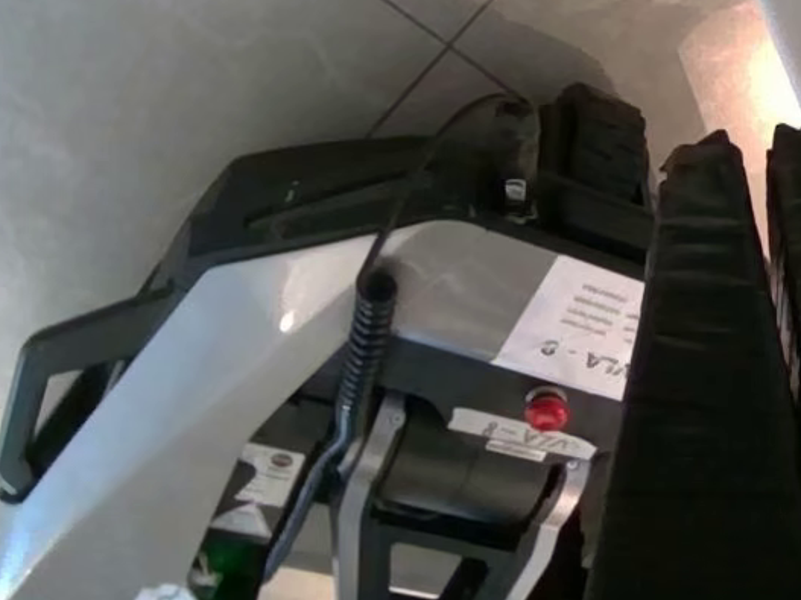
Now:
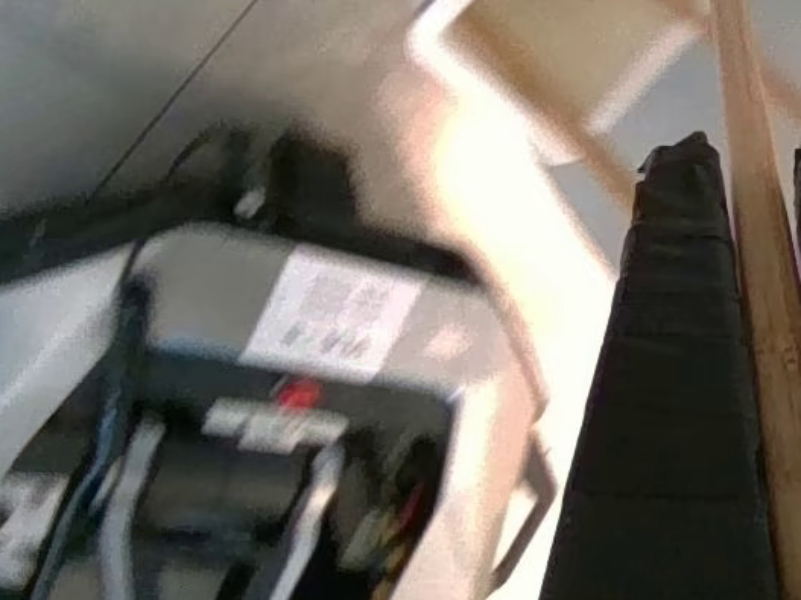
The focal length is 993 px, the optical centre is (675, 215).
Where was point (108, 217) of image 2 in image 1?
[363, 188]
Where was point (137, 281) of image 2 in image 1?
[381, 273]
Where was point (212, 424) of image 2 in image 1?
[457, 422]
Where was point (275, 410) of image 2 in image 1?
[525, 423]
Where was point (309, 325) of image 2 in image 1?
[572, 336]
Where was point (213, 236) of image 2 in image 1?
[469, 230]
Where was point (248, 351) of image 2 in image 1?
[502, 355]
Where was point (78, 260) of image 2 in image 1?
[319, 245]
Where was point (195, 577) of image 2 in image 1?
[429, 555]
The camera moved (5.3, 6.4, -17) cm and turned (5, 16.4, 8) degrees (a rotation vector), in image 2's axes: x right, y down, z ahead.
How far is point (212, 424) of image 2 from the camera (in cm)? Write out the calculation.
Match in image 1: (457, 422)
Lens distortion: small
With the camera's turn undone = (457, 422) rotated by (-5, -16.4, -8) degrees = (164, 597)
Disparity in y = 597 − 424 = 173 px
Pixels from centre = 597 − 215 = 382 px
Depth = (focal length × move down − pixels from centre × move ahead) ÷ disparity = (993 × 6.4 − 382 × (-17)) ÷ 173 = (6355.2 − (-6494)) ÷ 173 = 12849.2 ÷ 173 = 74.3 cm
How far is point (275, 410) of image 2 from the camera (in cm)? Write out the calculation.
Match in image 1: (525, 423)
Lens distortion: small
With the camera's turn undone = (525, 423) rotated by (-5, -16.4, -8) degrees = (247, 581)
Disparity in y = 581 − 410 = 171 px
Pixels from centre = 581 − 215 = 366 px
Depth = (focal length × move down − pixels from centre × move ahead) ÷ disparity = (993 × 6.4 − 366 × (-17)) ÷ 171 = (6355.2 − (-6222)) ÷ 171 = 12577.2 ÷ 171 = 73.6 cm
